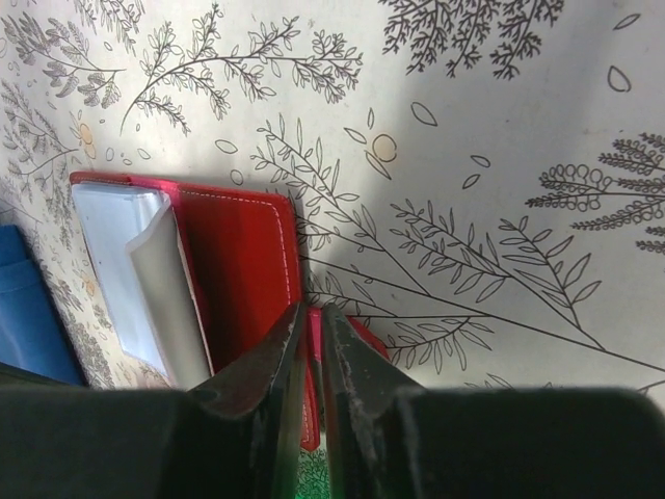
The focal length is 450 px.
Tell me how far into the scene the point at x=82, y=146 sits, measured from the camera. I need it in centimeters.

~22.3 cm

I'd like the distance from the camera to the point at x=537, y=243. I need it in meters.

~0.105 m

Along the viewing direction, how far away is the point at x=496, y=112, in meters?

~0.101 m

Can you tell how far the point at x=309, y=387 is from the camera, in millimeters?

~172 mm

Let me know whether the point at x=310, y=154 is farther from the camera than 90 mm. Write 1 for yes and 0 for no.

1

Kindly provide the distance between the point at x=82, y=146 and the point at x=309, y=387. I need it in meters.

~0.167 m

